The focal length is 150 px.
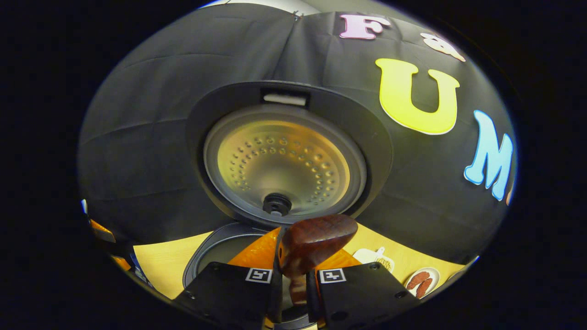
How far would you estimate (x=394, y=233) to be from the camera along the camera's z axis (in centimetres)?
43.1

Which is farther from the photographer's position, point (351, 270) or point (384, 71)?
point (384, 71)

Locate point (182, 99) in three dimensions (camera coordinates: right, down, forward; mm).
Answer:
(-507, -355, 442)

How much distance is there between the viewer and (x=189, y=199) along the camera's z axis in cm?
63.3

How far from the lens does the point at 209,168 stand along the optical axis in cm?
19.2

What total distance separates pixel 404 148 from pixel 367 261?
1.426ft

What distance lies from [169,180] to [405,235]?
1099mm

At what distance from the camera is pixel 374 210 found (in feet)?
1.601

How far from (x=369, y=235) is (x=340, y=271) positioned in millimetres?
510

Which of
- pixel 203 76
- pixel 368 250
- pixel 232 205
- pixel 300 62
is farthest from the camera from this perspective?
pixel 300 62

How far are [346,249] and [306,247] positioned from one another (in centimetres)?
44.5

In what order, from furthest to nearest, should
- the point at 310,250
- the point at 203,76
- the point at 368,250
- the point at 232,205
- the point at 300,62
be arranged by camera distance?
the point at 300,62 > the point at 203,76 > the point at 368,250 > the point at 232,205 > the point at 310,250

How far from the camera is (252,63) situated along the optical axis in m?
0.570

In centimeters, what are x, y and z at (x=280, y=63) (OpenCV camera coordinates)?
(-8.6, -73.8, 68.6)

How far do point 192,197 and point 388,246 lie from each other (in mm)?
947

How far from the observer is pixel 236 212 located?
9.74 inches

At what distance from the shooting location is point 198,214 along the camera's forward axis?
2.264ft

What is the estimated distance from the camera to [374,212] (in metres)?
0.487

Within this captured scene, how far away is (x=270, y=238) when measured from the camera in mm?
117

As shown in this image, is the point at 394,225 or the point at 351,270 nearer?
the point at 351,270

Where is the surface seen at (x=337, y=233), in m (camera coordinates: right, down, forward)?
(0.020, 0.034, 0.060)

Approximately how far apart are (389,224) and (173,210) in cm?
106.0

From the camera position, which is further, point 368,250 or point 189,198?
point 189,198
